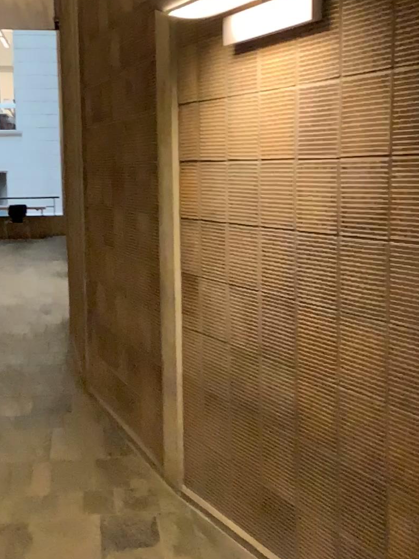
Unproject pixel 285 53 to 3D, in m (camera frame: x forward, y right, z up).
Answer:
(2.97, 0.27, 0.79)

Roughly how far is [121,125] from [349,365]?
2276mm

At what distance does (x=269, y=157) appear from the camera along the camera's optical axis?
3132 millimetres

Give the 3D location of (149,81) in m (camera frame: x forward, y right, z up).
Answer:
(4.13, -0.29, 0.96)

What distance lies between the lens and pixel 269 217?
3.16 m

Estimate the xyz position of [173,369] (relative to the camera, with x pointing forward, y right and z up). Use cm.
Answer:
(410, -17, -43)

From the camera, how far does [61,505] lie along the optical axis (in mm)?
3880

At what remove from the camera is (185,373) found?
397 cm

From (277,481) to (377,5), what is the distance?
1.76 meters

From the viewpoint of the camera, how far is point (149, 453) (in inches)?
178

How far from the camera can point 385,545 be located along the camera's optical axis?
2686 mm

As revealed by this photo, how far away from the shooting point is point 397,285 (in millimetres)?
2553

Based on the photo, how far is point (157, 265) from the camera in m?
4.23

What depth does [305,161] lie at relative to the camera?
2920 mm
